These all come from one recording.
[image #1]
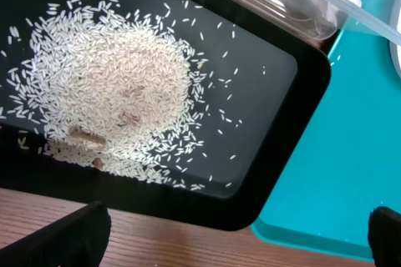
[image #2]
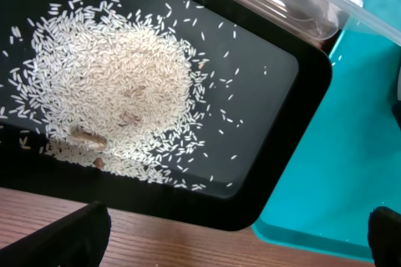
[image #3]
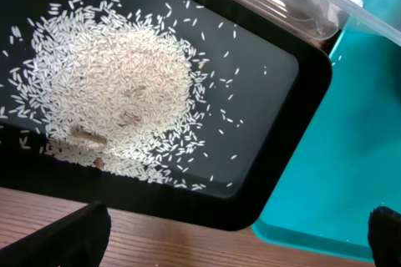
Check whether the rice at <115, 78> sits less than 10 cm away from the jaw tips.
Nope
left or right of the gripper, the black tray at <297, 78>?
Right
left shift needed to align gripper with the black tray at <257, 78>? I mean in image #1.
Nope
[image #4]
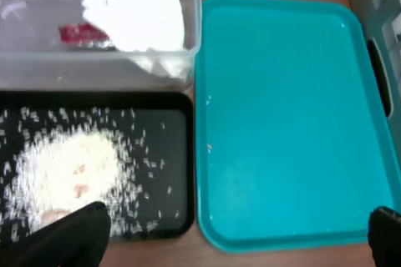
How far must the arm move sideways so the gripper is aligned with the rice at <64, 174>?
Left 22.5 cm
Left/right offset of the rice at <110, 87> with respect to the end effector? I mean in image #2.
Left 10.7 cm
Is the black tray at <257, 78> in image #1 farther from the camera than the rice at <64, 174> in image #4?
Nope
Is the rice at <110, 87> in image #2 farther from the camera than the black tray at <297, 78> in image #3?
Nope
